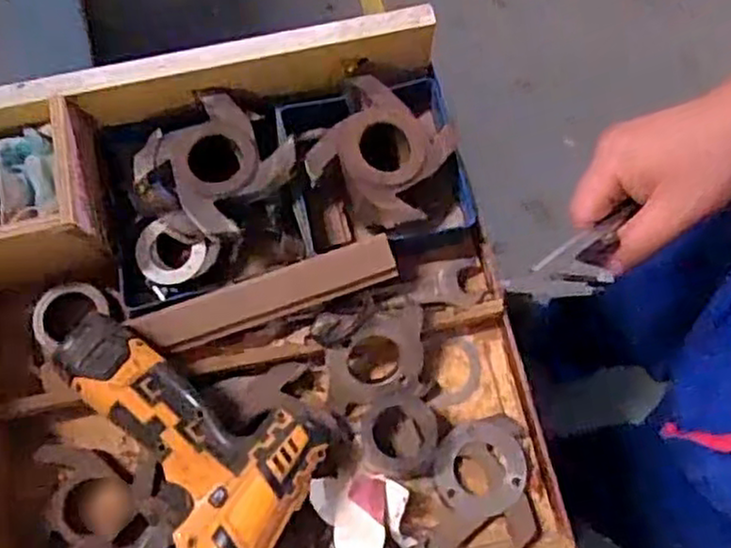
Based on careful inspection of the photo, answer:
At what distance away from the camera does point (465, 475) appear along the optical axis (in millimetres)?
547

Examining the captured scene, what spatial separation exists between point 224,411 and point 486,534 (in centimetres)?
21.9

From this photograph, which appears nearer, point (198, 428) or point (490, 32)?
point (198, 428)

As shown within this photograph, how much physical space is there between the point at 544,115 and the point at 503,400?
3.564ft

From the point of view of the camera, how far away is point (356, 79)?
54.9 centimetres

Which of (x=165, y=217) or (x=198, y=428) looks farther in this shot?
(x=165, y=217)

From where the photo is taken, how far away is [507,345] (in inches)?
22.82

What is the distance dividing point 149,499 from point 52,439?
0.090 m

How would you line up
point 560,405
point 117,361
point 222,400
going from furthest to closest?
1. point 560,405
2. point 222,400
3. point 117,361

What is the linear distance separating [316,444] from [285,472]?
0.095 ft

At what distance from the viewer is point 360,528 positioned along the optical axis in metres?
0.509

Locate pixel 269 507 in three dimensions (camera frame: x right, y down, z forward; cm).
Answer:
(-6.3, 15.3, 46.9)

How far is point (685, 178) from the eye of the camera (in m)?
0.423

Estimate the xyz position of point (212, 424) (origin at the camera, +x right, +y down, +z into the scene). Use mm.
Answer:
(-104, 103, 490)

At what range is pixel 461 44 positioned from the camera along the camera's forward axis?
1.462 meters

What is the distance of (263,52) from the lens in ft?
1.737

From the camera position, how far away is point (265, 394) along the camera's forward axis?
545mm

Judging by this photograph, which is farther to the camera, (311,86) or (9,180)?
(311,86)

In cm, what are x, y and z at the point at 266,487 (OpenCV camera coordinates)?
(-6.5, 14.1, 47.3)

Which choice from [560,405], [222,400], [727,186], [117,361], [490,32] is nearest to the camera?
[727,186]

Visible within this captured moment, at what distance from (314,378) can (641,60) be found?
4.142 ft

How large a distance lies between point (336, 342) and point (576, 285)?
0.195m

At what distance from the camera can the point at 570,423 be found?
1.129 meters
